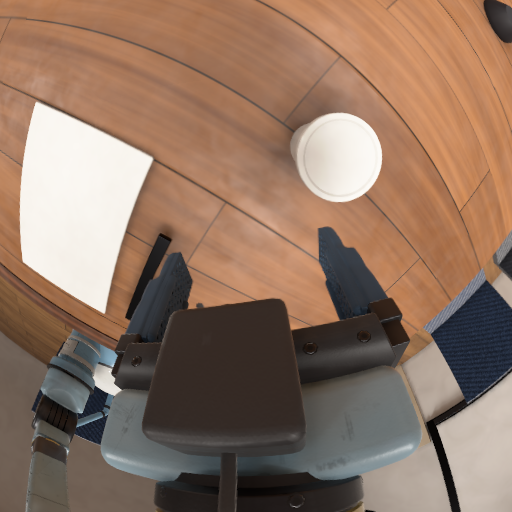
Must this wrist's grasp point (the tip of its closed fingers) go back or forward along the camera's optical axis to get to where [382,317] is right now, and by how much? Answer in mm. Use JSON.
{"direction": "back", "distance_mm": 82}

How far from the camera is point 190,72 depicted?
0.192m

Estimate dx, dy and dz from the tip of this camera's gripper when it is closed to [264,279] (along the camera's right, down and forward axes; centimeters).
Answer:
(1.7, 3.7, 19.8)

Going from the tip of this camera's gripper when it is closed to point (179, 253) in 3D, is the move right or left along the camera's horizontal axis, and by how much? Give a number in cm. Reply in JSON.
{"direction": "left", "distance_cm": 5.0}

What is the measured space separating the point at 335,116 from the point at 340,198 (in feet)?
0.240

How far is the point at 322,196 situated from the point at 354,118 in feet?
0.247

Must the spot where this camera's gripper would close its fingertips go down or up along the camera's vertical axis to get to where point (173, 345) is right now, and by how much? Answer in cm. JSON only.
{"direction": "down", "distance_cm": 2.0}

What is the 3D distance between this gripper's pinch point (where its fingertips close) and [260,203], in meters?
0.146

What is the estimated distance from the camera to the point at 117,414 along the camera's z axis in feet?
0.163

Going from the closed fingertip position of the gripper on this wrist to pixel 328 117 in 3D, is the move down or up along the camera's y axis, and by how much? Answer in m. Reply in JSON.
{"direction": "up", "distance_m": 0.111}

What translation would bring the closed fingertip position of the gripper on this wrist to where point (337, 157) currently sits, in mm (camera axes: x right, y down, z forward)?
(72, -84, 14)

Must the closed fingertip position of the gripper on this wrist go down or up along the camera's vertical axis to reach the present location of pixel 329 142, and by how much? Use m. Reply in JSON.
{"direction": "up", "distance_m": 0.094}

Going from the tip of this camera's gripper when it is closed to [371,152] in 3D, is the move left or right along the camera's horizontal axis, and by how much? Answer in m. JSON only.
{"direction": "right", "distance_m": 0.105}

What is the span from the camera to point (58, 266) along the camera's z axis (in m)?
0.320

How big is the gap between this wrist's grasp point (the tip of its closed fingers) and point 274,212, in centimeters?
15.1

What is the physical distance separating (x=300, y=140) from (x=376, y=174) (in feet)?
0.254

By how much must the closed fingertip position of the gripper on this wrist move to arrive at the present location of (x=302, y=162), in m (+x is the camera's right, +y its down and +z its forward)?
(0.041, -0.077, 0.015)

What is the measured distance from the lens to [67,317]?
40.5 centimetres

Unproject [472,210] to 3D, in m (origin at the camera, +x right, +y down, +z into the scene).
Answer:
(0.418, -0.088, 0.291)

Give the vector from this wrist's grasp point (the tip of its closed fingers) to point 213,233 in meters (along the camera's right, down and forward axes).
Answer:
(-0.055, -0.031, 0.150)
